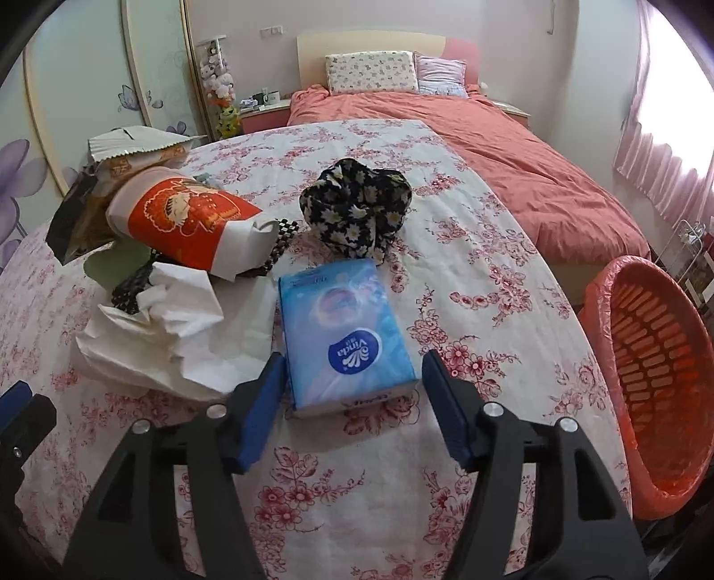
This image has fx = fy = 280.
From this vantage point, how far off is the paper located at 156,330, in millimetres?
85 millimetres
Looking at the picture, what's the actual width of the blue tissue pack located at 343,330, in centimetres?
5.1 centimetres
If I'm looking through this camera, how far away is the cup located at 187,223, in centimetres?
11.0 centimetres
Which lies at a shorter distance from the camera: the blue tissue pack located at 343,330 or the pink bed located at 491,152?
the blue tissue pack
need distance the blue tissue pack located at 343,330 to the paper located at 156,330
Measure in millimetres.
80 millimetres
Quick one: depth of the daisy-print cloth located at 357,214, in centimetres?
13.5 centimetres
